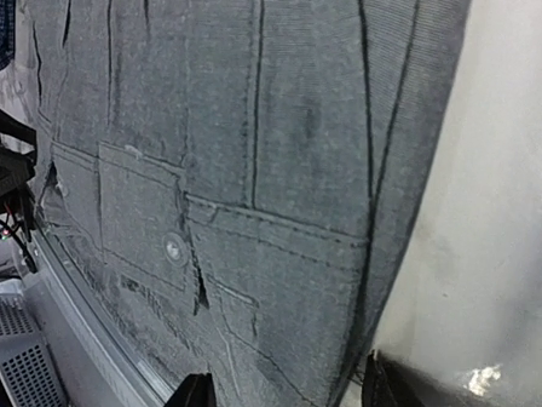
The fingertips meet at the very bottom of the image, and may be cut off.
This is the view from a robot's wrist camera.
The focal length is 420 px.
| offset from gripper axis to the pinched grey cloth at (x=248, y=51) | Left by 0.4 in, up by 2.9 in. |
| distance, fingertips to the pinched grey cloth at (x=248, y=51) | 3.3 in. |
